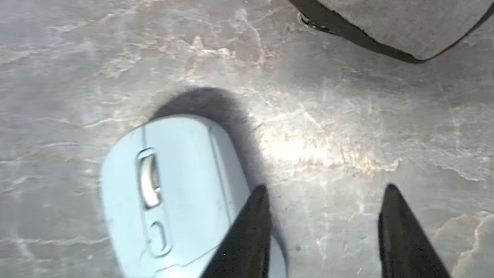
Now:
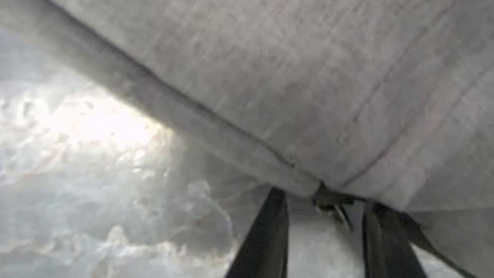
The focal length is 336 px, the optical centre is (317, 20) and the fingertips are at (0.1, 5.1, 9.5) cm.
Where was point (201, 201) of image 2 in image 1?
[242, 22]
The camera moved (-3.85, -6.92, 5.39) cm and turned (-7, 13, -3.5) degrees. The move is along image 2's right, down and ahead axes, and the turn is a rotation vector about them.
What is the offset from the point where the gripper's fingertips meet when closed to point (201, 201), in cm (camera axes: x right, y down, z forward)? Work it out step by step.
Same point in image 1: (242, 22)
Lens distortion: small
With the camera's turn undone = (242, 22) rotated by (7, -13, 3.5) degrees = (156, -28)
Parallax in y = -28 − 201 = -229 px
Pixels from centre = -28 − 20 = -48 px
Depth = (focal length × move down − pixels from centre × move ahead) / parallax = (336 × (-6.92) − (-48) × 5.39) / (-229) = (-2325.12 − (-258.72)) / (-229) = -2066.4 / (-229) = 9.0 cm
Right of the camera ≈ -3.1 cm
Down from the camera ≈ 4.5 cm
From the fingertips = (right, down, depth) − fingertips = (-3.1, 4.5, 9.0) − (0.1, 5.1, 9.5) = (-3.2, -0.6, -0.5) cm
Between the fingers? maybe
